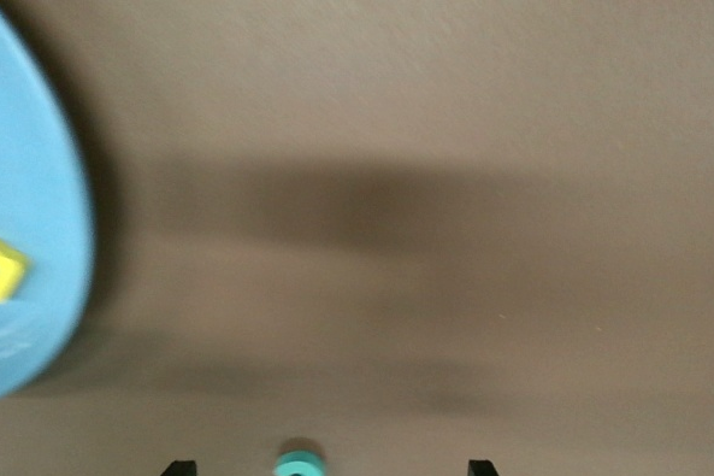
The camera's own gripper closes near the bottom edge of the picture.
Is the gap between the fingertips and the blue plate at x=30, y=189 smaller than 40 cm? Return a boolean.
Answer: true
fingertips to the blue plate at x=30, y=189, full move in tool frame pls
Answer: left by 11.9 cm, then up by 10.1 cm, then forward by 2.5 cm
